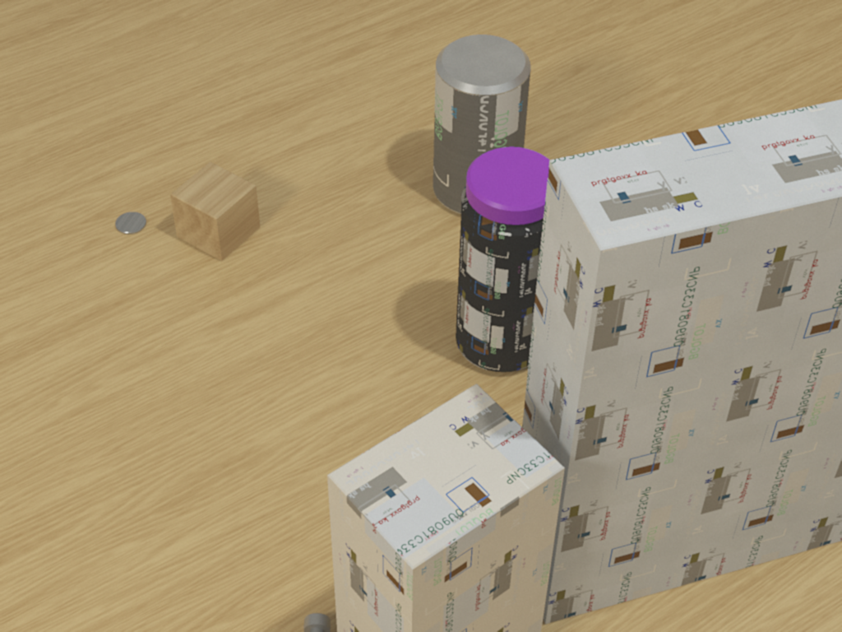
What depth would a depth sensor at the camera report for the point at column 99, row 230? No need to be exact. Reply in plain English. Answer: 104 cm, roughly.
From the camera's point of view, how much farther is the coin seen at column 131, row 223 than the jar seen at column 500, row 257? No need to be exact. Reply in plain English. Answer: Approximately 18 cm.
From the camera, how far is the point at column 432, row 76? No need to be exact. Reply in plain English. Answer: Depth: 116 cm.
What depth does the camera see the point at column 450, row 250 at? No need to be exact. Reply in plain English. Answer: Approximately 103 cm.
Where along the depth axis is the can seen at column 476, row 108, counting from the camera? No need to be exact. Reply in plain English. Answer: I'd say 97 cm.
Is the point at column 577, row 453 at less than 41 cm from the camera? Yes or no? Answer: no
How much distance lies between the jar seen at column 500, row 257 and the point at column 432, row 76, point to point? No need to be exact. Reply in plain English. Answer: Roughly 34 cm in a straight line.
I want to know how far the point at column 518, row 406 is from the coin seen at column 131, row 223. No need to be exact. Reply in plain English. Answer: That's roughly 32 cm.
